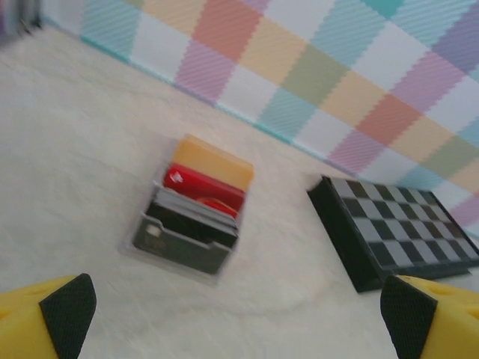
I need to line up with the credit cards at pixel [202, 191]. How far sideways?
left 1.4 inches

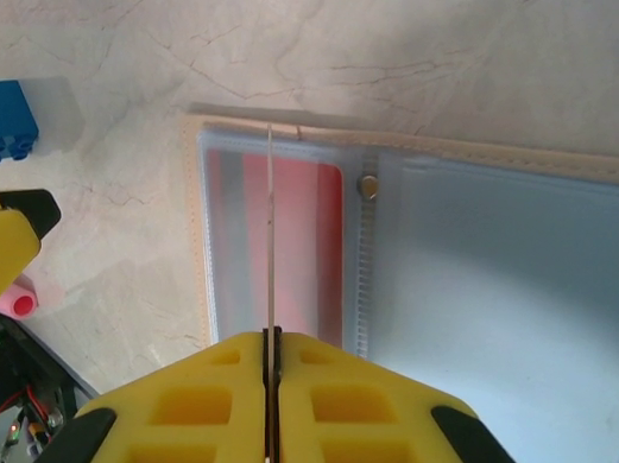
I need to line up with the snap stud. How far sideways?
right 1.1 inches

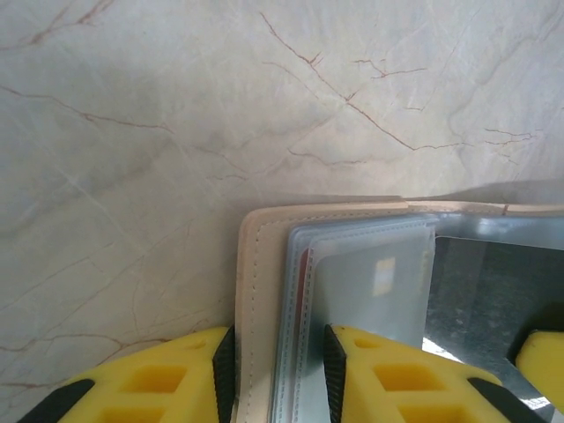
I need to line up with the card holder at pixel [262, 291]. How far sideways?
left 0.2 inches

